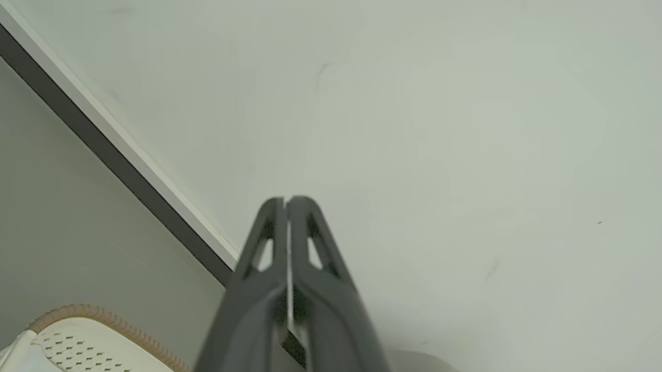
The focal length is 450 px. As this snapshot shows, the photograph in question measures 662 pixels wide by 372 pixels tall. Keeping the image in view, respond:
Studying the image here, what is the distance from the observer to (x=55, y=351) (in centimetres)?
42.6

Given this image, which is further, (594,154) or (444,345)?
(444,345)

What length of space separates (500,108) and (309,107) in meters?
0.249

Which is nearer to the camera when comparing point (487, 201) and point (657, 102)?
point (657, 102)

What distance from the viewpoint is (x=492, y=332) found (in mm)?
859

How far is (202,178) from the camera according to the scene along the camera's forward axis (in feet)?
2.278

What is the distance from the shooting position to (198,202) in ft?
2.368

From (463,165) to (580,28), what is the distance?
0.713 ft

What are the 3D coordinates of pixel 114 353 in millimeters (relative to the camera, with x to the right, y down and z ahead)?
(-221, 172, 439)

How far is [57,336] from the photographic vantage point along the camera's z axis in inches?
16.05

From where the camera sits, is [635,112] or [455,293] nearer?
[635,112]

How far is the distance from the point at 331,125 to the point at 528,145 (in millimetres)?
267

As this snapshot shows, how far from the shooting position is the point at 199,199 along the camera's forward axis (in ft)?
2.360

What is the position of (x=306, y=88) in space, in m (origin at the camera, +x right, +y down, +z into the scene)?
(-0.033, -0.132, 0.600)

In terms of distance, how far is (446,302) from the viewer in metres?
0.822

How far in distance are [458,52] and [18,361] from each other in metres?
0.553

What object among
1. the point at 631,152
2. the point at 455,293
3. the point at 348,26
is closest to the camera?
the point at 348,26

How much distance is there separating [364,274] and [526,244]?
0.851 feet

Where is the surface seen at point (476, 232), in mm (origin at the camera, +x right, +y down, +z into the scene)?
(223, 71, 728)

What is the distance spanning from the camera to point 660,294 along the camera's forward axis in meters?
0.780

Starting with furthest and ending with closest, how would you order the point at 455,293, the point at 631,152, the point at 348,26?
the point at 455,293
the point at 631,152
the point at 348,26

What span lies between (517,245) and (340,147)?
1.067ft

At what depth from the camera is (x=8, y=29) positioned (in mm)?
548
